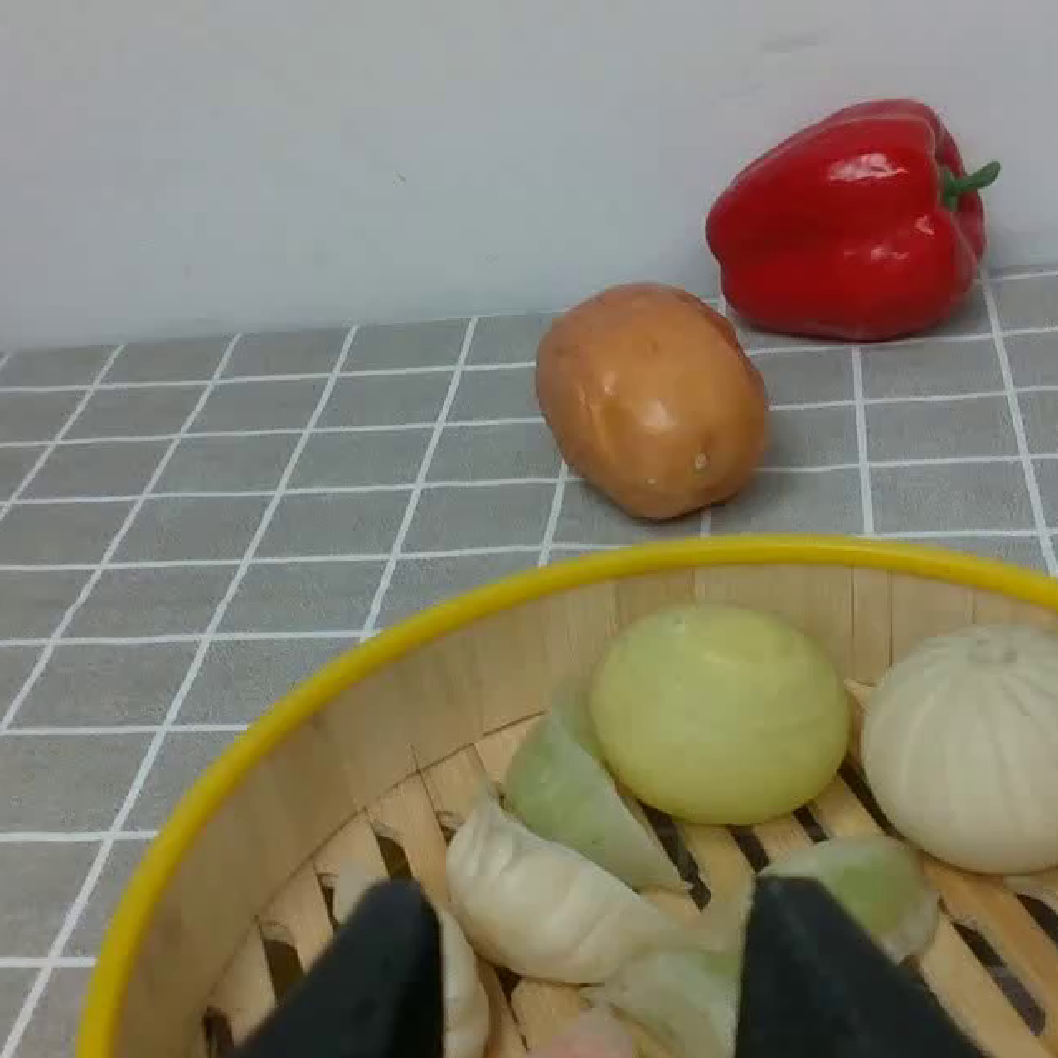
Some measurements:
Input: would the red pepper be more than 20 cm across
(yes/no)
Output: no
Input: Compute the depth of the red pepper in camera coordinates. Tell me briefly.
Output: 47.7 cm from the camera.
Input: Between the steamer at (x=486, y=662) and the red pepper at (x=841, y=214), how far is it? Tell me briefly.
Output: approx 21.8 cm
